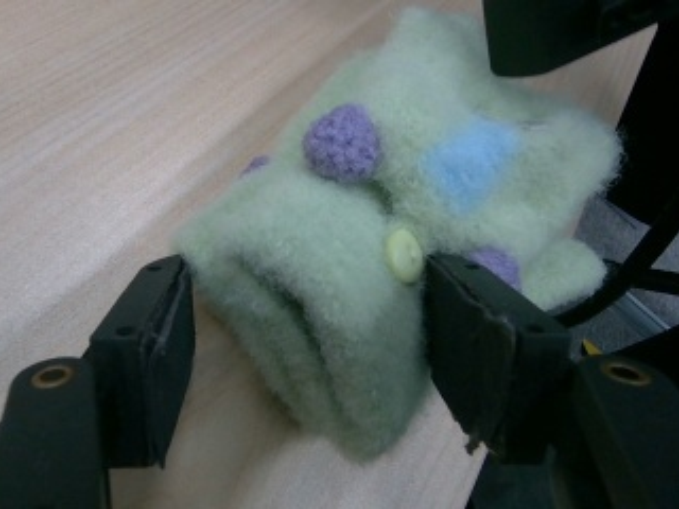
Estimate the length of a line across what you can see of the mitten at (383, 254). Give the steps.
Real span ≈ 10.3 cm
Endpoints: (257, 368), (555, 100)
Span in the image = √((555 - 257)² + (368 - 100)²) = 401 px
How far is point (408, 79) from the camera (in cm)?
10.7
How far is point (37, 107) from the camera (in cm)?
12.1
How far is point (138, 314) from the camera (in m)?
0.071
